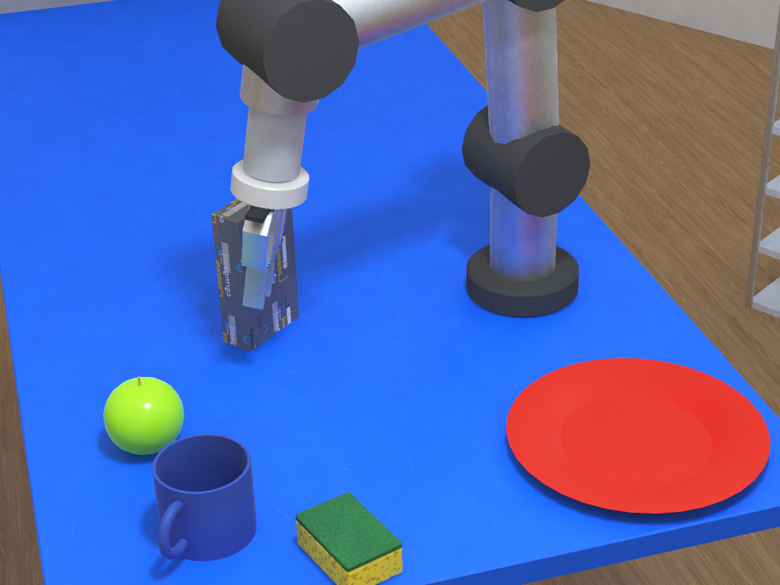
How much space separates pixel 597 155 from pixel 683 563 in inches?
62.07

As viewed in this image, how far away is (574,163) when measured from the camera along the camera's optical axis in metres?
1.674

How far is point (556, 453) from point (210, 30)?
131.4 centimetres

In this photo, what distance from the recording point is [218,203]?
2.012 meters

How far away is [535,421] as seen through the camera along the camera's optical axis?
154.9 centimetres

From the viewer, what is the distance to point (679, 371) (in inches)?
63.55

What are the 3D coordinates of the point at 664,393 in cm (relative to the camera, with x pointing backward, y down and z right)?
(-159.4, 10.8, 29.2)

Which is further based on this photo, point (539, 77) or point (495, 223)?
point (495, 223)

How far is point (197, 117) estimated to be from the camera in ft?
7.402

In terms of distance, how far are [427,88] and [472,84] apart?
2.80 inches

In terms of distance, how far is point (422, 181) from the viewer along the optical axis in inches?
80.84

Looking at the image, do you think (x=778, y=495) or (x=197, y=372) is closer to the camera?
(x=778, y=495)

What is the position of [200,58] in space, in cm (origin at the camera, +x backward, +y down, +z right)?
(-246.0, -38.6, -31.2)

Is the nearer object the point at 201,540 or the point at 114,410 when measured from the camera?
the point at 201,540

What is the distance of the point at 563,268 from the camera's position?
5.810 feet

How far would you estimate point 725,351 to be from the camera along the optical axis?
3.068 metres

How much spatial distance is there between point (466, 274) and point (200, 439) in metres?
0.475
